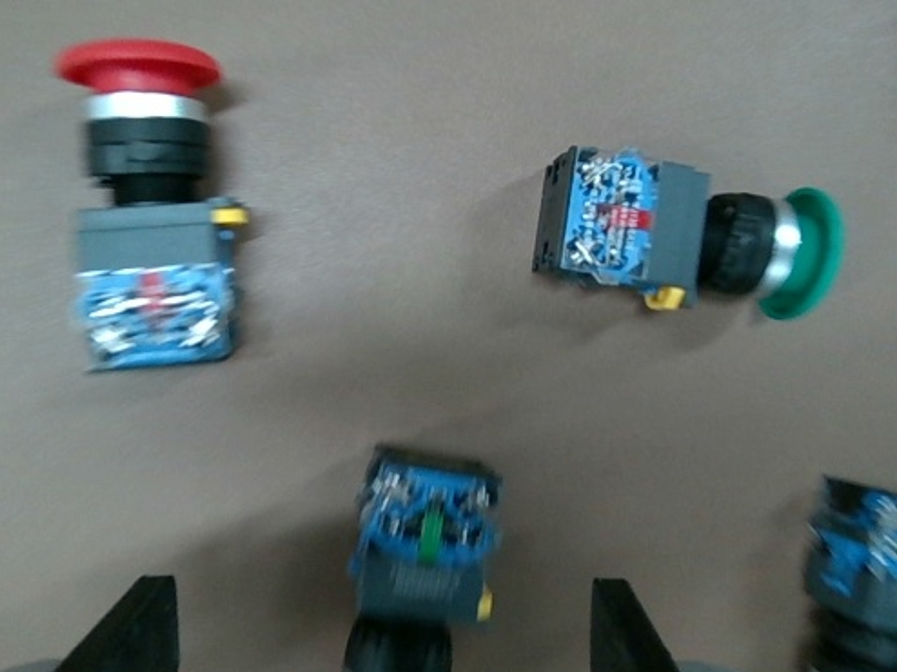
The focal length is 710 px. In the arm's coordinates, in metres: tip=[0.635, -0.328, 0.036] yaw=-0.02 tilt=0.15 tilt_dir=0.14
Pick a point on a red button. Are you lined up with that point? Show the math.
Red button: at (416, 602)
Where the gripper would land: (378, 553)
Gap right in the picture ≈ 0.009 m
Gap up in the picture ≈ -0.013 m
Picture right, in the arm's axes = (cos(yaw), sin(yaw)) = (cos(-0.02), sin(-0.02)) = (1.000, -0.020)
Picture up, in the arm's axes = (-sin(yaw), cos(yaw)) = (0.020, 1.000)
Move = gap right × picture right + gap up × picture up = 0.009 × (1.000, -0.020) + (-0.013) × (0.020, 1.000) = (0.009, -0.013) m
New position = tip + move = (0.635, -0.328) + (0.009, -0.013) = (0.644, -0.341) m
Length of the move = √(0.009² + (-0.013)²) = 0.016 m
Lined up (within 0.02 m)? 0.016 < 0.02, so yes
